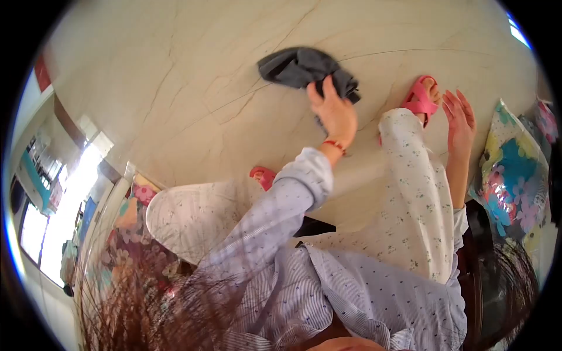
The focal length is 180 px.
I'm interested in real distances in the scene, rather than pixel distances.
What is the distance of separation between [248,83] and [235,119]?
0.396ft

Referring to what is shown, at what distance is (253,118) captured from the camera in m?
0.461

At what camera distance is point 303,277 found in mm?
189

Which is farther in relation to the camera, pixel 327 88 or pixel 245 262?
pixel 327 88

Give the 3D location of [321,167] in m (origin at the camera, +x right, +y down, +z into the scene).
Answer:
(0.062, -0.025, 0.297)

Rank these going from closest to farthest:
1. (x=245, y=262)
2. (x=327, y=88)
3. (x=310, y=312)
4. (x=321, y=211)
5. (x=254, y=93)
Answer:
(x=310, y=312), (x=245, y=262), (x=327, y=88), (x=254, y=93), (x=321, y=211)

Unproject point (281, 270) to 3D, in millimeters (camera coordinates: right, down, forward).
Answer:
(-4, 111, 212)

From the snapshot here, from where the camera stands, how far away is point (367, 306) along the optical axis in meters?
0.160

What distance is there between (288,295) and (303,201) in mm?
155

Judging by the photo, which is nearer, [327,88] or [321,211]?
[327,88]

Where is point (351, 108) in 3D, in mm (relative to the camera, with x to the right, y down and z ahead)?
(133, -150, 324)

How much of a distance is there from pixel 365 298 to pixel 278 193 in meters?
0.196

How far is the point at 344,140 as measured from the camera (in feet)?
1.051

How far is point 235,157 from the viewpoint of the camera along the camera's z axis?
0.582m

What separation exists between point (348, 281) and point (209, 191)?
0.372m

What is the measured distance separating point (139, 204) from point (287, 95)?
2.632ft

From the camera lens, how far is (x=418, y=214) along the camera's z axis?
20.3 centimetres

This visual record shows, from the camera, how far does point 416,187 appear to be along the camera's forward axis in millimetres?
222

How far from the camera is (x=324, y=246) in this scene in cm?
39.8

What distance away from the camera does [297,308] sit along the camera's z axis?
0.155 metres

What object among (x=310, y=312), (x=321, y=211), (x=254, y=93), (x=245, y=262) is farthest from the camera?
(x=321, y=211)

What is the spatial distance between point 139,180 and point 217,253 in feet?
2.648
